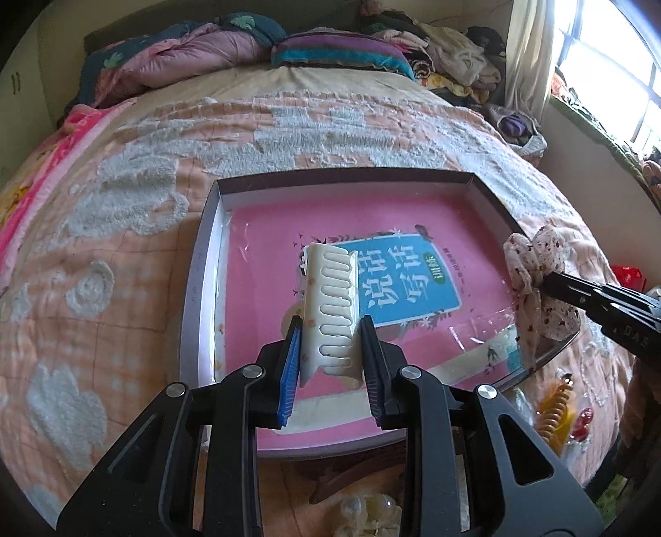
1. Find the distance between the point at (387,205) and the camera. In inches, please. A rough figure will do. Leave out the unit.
10
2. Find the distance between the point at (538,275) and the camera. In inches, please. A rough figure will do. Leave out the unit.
5
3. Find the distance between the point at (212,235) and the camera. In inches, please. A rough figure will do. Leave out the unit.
8
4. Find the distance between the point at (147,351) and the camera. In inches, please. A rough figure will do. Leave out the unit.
6
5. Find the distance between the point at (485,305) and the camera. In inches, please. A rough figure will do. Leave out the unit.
8
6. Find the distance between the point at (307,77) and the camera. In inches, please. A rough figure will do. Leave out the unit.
26
